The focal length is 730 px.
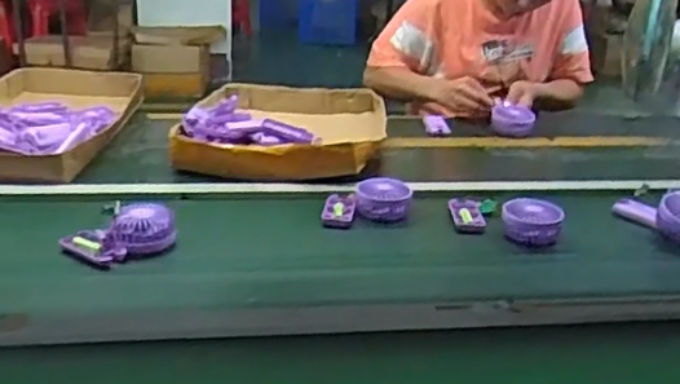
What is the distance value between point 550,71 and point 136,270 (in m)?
1.176

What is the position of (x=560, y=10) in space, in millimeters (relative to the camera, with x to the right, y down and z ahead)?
(509, -418, 1685)

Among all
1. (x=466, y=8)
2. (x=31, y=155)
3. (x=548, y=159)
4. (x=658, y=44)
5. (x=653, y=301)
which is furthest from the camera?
(x=658, y=44)

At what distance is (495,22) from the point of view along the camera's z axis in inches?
64.68

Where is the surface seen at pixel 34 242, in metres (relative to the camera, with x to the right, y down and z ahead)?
(-0.416, 0.069, 0.990)

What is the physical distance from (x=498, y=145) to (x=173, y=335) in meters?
0.808

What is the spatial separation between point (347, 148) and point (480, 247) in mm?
286

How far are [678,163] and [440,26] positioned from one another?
0.611 m

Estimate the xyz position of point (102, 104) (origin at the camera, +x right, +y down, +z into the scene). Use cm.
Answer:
(-48.0, -17.8, 147.1)

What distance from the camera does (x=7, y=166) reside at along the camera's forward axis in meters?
1.140

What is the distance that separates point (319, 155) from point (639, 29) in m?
1.093

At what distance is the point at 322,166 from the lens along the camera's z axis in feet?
3.996

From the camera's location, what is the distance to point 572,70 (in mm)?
1735

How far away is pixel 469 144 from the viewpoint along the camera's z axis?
145.8 centimetres

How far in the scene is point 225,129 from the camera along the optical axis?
50.39 inches

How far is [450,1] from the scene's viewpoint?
5.421 ft

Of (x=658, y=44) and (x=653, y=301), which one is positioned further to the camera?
(x=658, y=44)

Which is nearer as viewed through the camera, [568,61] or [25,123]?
[25,123]

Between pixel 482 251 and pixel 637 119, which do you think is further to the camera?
pixel 637 119

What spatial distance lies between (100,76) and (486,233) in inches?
35.18

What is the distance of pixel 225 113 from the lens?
4.464ft

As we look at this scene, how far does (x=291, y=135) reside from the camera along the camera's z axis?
124.7cm

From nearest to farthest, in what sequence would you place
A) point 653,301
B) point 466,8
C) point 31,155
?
point 653,301, point 31,155, point 466,8
